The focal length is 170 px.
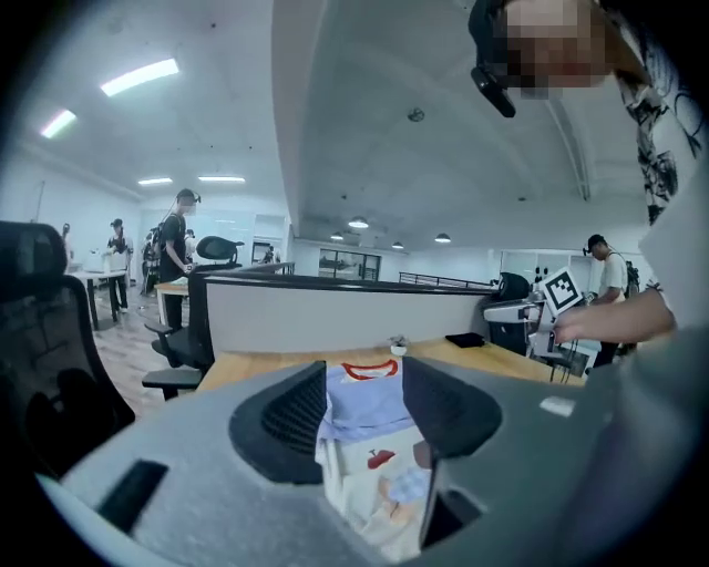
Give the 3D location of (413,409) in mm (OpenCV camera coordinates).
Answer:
(33, 79, 86)

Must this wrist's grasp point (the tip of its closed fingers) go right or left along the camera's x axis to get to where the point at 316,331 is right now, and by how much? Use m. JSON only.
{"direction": "left", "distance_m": 0.164}

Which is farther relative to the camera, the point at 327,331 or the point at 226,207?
the point at 226,207

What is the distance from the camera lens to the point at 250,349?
19.57 inches

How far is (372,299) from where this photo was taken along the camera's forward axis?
63.6 cm

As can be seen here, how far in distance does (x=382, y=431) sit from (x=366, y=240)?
21.800 ft

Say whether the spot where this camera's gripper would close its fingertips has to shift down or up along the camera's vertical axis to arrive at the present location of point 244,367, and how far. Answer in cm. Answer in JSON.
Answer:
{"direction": "down", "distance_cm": 20.5}

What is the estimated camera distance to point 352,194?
4463 millimetres

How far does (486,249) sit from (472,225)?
0.971 m

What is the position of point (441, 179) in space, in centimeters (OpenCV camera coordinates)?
(188.7, -235.5, 334.8)

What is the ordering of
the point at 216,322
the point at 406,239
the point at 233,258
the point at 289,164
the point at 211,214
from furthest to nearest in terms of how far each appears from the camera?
the point at 406,239 > the point at 211,214 > the point at 289,164 > the point at 233,258 > the point at 216,322

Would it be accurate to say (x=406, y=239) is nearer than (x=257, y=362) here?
No

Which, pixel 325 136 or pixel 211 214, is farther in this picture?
pixel 211 214

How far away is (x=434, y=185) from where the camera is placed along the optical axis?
3626 millimetres

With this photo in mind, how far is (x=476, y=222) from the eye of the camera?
4.638 metres

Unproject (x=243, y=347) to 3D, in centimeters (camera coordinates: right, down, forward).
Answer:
(-40.1, 22.8, 48.7)

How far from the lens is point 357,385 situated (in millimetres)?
409

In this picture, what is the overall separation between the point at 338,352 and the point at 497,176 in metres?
4.471

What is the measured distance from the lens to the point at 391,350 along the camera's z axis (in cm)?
62.0

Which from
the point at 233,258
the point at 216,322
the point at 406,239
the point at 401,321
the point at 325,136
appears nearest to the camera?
the point at 216,322

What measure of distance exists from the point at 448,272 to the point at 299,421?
21.559 ft

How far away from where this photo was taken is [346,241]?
6.467 m

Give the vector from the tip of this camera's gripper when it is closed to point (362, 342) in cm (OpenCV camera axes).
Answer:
(0.2, 19.4, 53.7)

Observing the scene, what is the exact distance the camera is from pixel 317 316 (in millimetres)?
568

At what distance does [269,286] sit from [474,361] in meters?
0.820

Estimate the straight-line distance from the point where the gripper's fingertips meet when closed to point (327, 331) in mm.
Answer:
513

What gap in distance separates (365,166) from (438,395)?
4085mm
